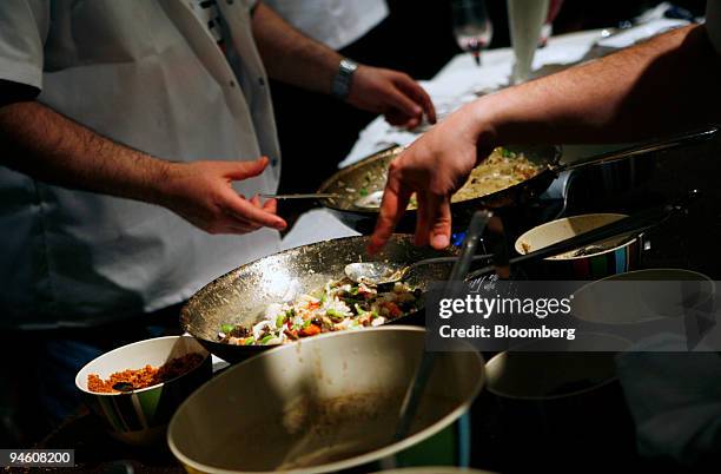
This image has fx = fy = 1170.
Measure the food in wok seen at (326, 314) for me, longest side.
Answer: 0.2 m.
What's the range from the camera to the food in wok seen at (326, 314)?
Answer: 1.2 m.
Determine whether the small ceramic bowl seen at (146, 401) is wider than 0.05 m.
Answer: Yes.
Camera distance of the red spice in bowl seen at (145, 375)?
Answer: 1.2 m.
